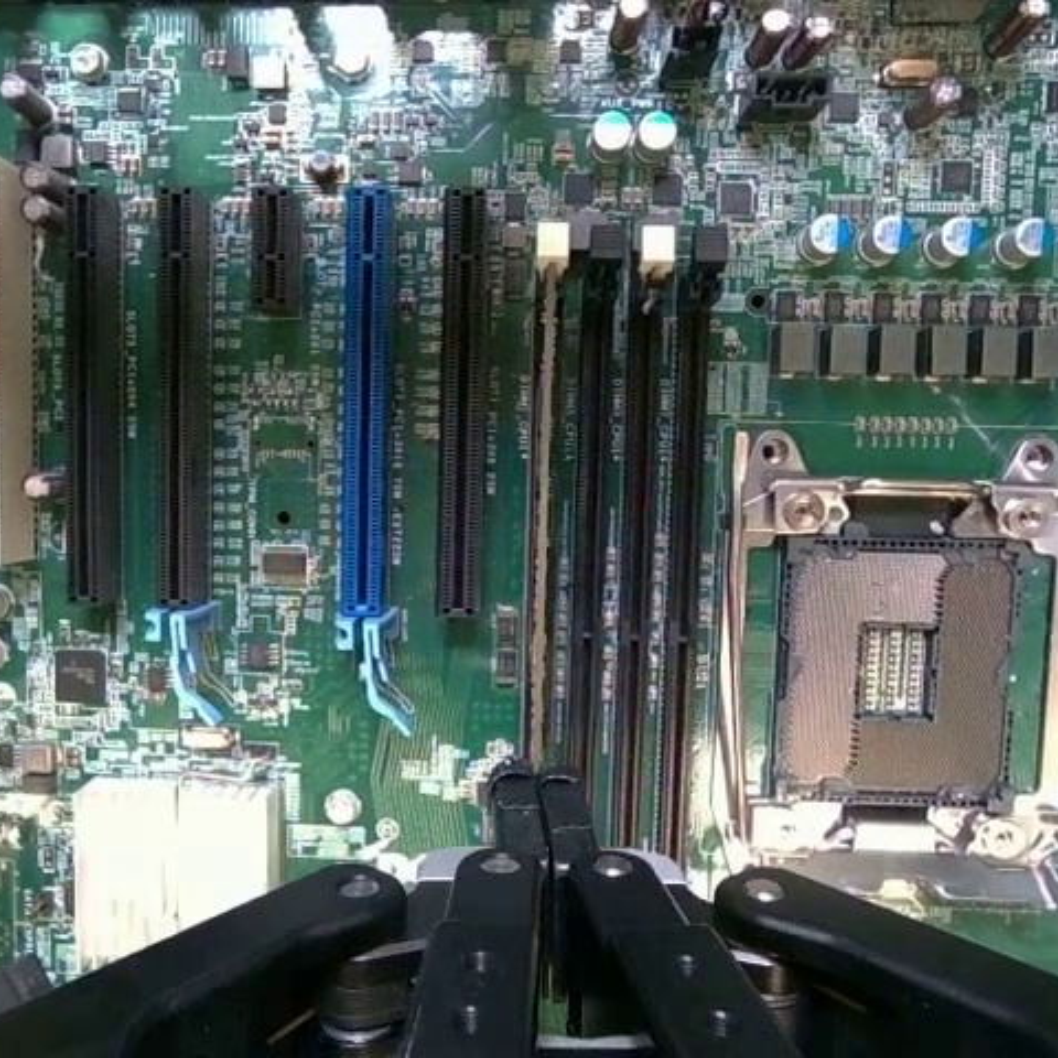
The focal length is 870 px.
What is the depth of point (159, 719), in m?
0.20
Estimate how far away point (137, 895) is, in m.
0.19
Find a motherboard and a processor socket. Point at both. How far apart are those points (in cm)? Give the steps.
Motherboard: pixel (309, 439), depth ≈ 19.4 cm
Processor socket: pixel (902, 662), depth ≈ 18.9 cm
Offset across the image ≈ 14.0 cm
Depth offset = 19.4 − 18.9 = 0.5 cm
Straight-line distance = √(offset across the image² + depth offset²) = √(14.0² + 0.5²) = 14.0 cm
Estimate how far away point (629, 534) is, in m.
0.19
